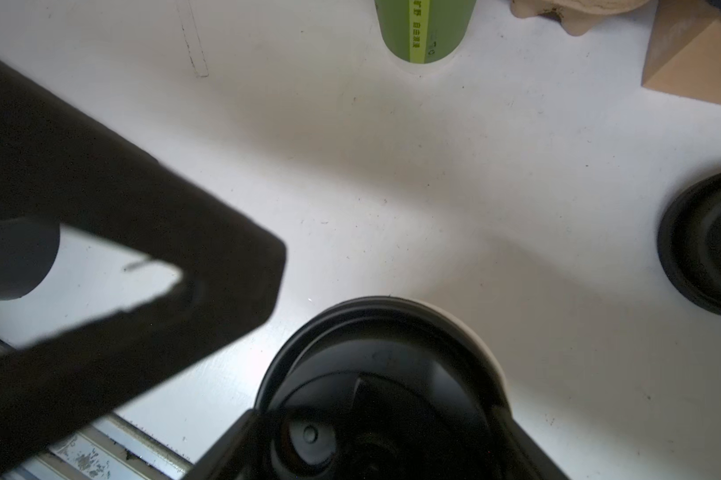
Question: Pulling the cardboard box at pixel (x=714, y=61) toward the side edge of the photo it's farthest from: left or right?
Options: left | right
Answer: left

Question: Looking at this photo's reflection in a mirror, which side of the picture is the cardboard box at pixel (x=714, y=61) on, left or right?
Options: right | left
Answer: left

